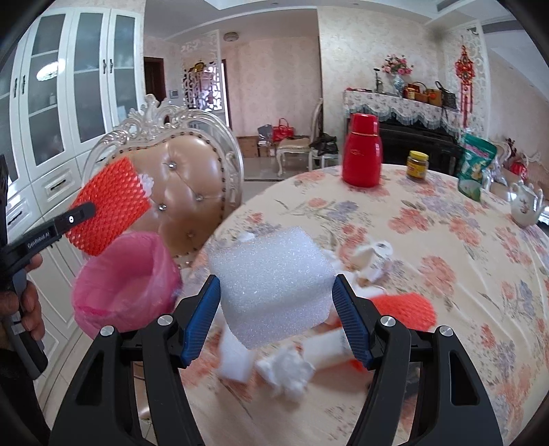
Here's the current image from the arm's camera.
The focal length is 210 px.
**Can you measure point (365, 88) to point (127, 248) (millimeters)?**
2828

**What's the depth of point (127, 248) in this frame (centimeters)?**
40.1

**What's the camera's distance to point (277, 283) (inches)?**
4.5

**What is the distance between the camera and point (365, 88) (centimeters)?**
205.3

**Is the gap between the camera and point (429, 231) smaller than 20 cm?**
Nope.

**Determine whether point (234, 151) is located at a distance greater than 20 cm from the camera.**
Yep.

